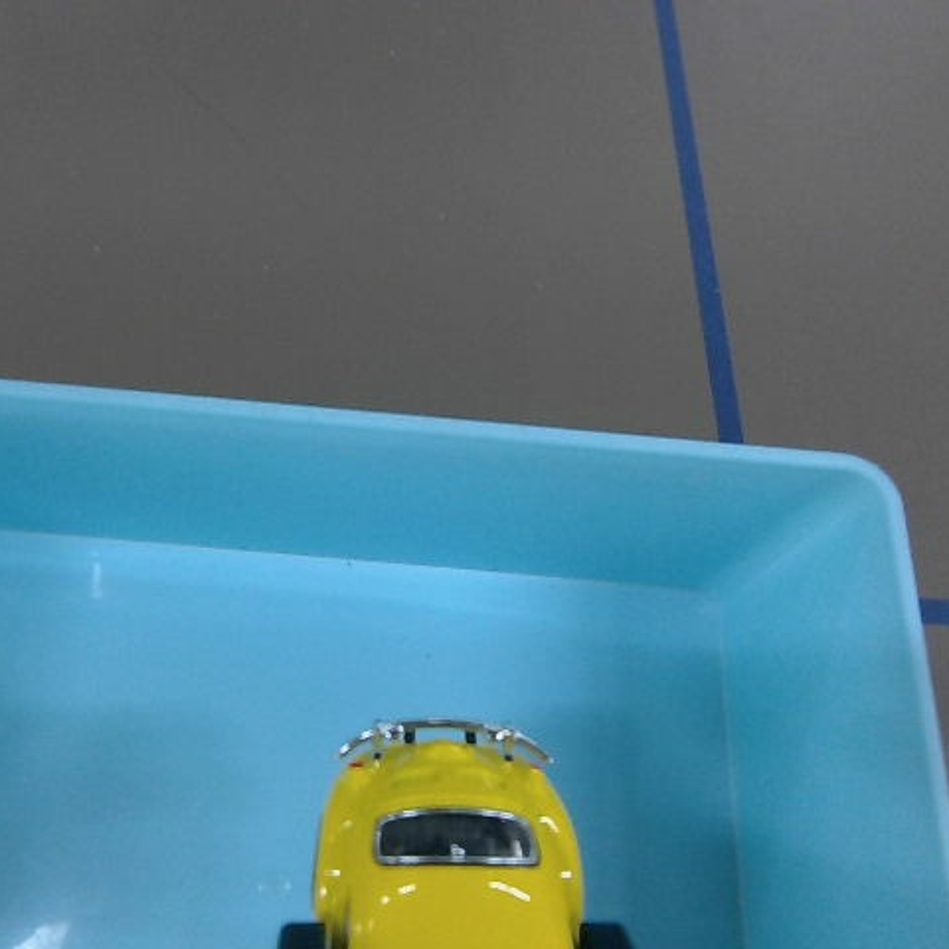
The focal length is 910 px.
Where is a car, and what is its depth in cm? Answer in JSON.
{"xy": [414, 805], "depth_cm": 15.2}
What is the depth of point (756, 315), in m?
0.380
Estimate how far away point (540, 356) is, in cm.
36.8
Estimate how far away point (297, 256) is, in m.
0.384
